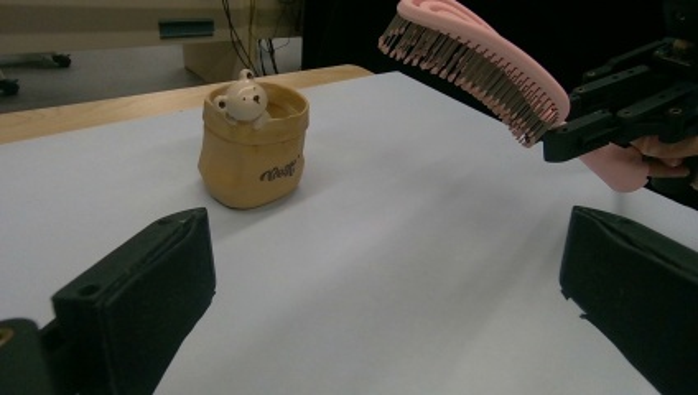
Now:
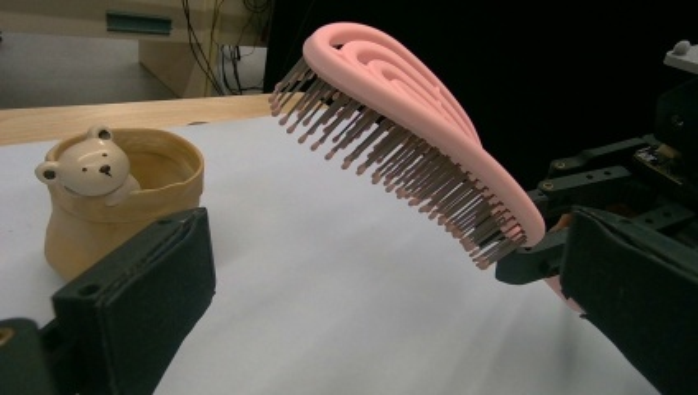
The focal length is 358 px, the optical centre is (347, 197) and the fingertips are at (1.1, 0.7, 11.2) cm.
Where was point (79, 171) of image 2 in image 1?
[240, 101]
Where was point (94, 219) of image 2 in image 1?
[244, 142]
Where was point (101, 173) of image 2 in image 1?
[254, 101]
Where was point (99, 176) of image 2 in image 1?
[253, 104]
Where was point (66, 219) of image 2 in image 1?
[223, 145]
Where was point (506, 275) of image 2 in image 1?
[552, 155]
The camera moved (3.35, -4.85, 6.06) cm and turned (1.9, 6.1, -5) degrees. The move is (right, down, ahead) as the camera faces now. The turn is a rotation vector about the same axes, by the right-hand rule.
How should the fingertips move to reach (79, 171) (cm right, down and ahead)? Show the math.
In image 1: (240, 101)
Lens distortion: small
With the camera's turn undone = (240, 101) rotated by (-1.9, -6.1, 5) degrees = (207, 99)
Disparity in x = 207 - 79 = 128 px
Pixels from centre = 207 - 347 = -140 px
Depth = (focal length * move right - pixels from centre * move ahead) / disparity = (358 * 3.35 - (-140) * 6.06) / 128 = (1199.3 - (-848.4)) / 128 = 2047.7 / 128 = 16.0 cm
Right of the camera = (x - centre x) * depth / focal length = (79 - 347) * 16.0 / 358 = -12.0 cm
Down from the camera = (y - centre y) * depth / focal length = (171 - 197) * 16.0 / 358 = -1.2 cm
Offset = (right, down, depth) - fingertips = (-12.0, -1.2, 16.0) - (1.1, 0.7, 11.2) = (-13.1, -1.9, 4.8) cm
Between the fingers? no
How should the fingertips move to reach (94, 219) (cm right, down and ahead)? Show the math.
In image 1: (244, 142)
Lens distortion: small
With the camera's turn undone = (244, 142) rotated by (-1.9, -6.1, 5) degrees = (207, 142)
Disparity in x = 207 - 94 = 113 px
Pixels from centre = 207 - 347 = -140 px
Depth = (focal length * move right - pixels from centre * move ahead) / disparity = (358 * 3.35 - (-140) * 6.06) / 113 = (1199.3 - (-848.4)) / 113 = 2047.7 / 113 = 18.1 cm
Right of the camera: about -13.0 cm
Down from the camera: about 1.2 cm
Offset = (right, down, depth) - fingertips = (-13.0, 1.2, 18.1) - (1.1, 0.7, 11.2) = (-14.1, 0.5, 6.9) cm
Between the fingers? no
